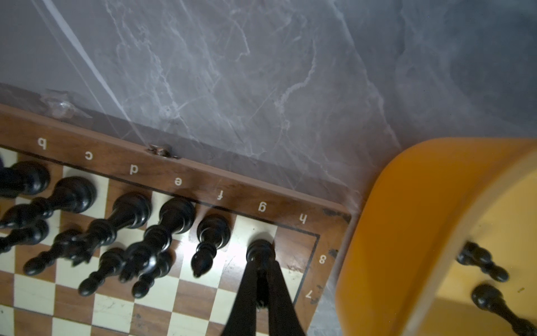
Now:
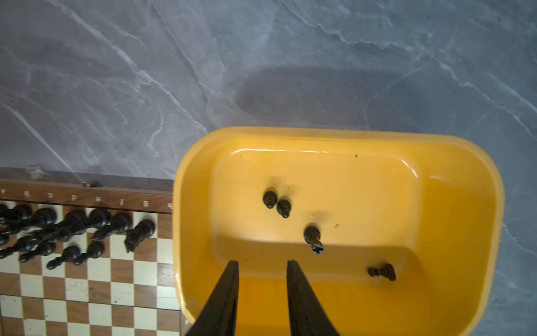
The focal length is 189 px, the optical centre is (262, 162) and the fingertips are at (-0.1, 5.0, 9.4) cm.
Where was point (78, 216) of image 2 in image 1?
[140, 204]
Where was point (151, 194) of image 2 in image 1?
[275, 193]
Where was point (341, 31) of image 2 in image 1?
out of view
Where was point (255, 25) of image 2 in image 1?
out of view
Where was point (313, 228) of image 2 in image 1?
[493, 290]
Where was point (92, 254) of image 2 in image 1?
[158, 271]
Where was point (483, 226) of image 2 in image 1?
out of view
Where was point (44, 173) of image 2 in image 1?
[77, 111]
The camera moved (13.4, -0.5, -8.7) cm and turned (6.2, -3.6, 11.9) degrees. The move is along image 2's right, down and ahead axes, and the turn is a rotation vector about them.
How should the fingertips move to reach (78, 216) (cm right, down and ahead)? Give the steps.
Match in image 1: (140, 204)
Lens distortion: small
With the camera's turn undone = (140, 204) rotated by (-6.2, 3.6, -11.9) degrees = (165, 247)
Disparity in x = 165 - 78 = 87 px
Pixels from centre = 165 - 262 = -97 px
Depth = (focal length × move right - pixels from centre × move ahead) / disparity = (189 × 13.4 - (-97) × (-8.7)) / 87 = (2532.6 - 843.9) / 87 = 1688.7 / 87 = 19.4 cm
Right of the camera ≈ -18.9 cm
Down from the camera ≈ 5.2 cm
Offset = (right, down, depth) - fingertips = (-18.9, 5.2, 19.4) - (-0.1, 5.0, 9.4) = (-18.8, 0.2, 10.0) cm
Would closing now pinch that exact spot? no
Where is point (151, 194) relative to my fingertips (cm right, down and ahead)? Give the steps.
Match in image 1: (275, 193)
Lens distortion: small
With the camera's turn undone = (275, 193) rotated by (-6.2, 3.6, -11.9) degrees = (296, 210)
Disparity in x = 296 - 151 = 145 px
Pixels from centre = 296 - 262 = 34 px
Depth = (focal length × move right - pixels from centre × move ahead) / disparity = (189 × 13.4 - 34 × (-8.7)) / 145 = (2532.6 - (-295.8)) / 145 = 2828.4 / 145 = 19.5 cm
Right of the camera ≈ -11.4 cm
Down from the camera ≈ 3.1 cm
Offset = (right, down, depth) - fingertips = (-11.4, 3.1, 19.5) - (-0.1, 5.0, 9.4) = (-11.3, -1.9, 10.1) cm
Would closing now pinch that exact spot? no
